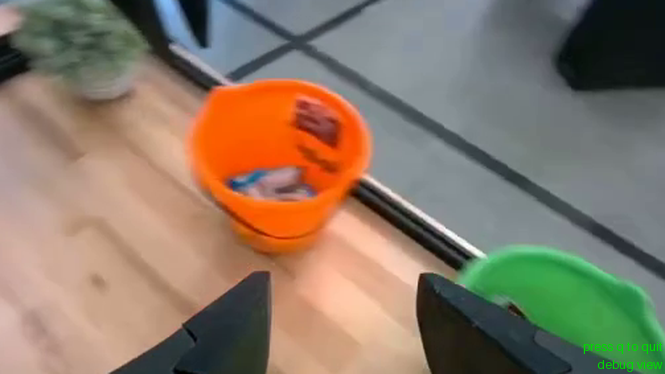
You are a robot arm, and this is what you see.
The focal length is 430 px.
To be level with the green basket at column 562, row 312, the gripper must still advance 21.4 centimetres.
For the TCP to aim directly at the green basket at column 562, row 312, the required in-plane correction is 19.6 centimetres to the right and 13.9 centimetres down.
